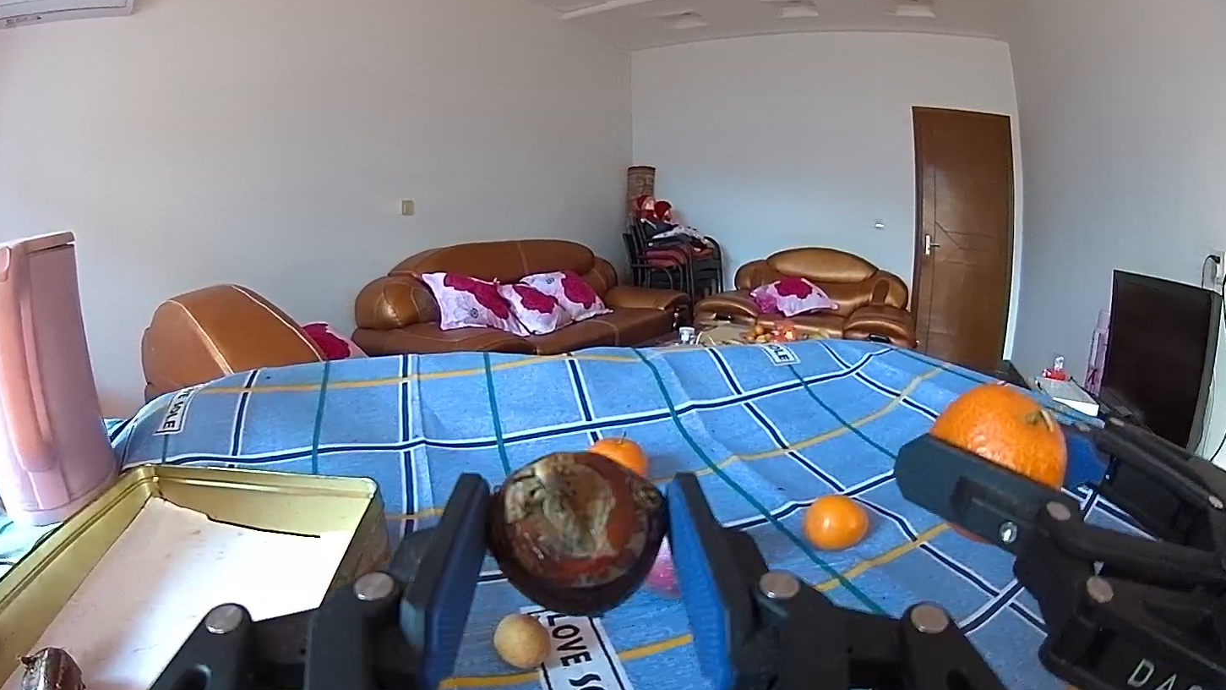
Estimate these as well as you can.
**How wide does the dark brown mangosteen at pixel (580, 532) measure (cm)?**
Just about 3.8 cm.

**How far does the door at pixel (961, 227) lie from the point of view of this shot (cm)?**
That's 323.3 cm.

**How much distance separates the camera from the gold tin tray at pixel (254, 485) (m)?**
It's about 0.275 m away.

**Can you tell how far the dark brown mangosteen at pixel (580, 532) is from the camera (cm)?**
I'd estimate 10.5 cm.

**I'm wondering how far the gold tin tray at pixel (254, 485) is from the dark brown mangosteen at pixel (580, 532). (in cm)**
Close to 27.0 cm.

